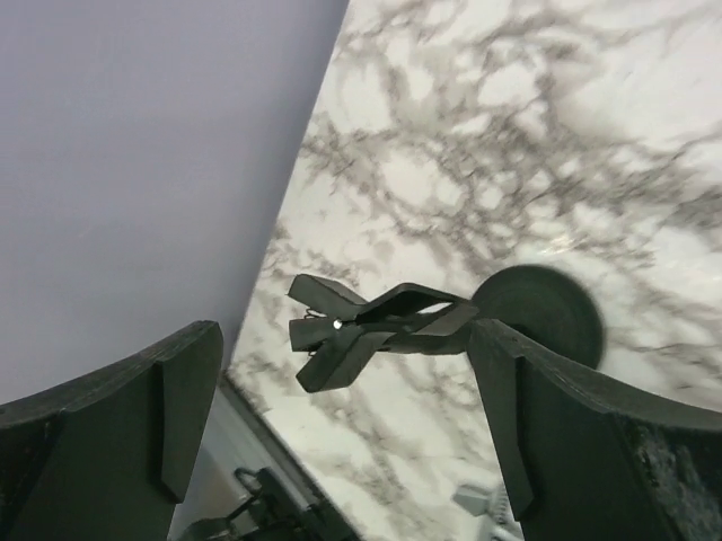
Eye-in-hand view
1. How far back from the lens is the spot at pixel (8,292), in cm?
48 cm
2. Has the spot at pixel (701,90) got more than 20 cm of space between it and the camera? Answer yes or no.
yes
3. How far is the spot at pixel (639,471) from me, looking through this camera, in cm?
6 cm
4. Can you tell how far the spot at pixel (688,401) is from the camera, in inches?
11 in
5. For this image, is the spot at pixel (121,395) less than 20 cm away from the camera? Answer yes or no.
yes
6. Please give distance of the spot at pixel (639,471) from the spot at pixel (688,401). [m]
0.28 m
